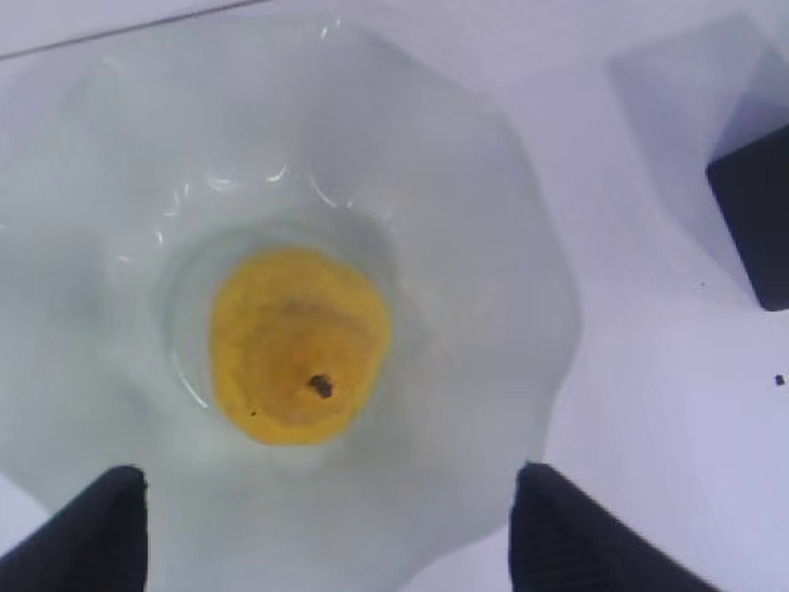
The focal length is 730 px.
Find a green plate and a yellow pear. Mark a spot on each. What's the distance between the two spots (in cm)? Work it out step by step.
Green plate: at (50, 290), depth ≈ 28.4 cm
Yellow pear: at (300, 365), depth ≈ 29.4 cm
Difference in the image plane ≈ 10.1 cm
Depth difference = 29.4 - 28.4 = 1.0 cm
Total distance = √(difference in the image plane² + depth difference²) = √(10.1² + 1.0²) = 10.1 cm
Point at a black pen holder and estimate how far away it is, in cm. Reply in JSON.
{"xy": [758, 219], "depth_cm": 30.4}
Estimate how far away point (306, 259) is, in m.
0.302
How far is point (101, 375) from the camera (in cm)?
28.7
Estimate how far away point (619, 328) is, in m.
0.316
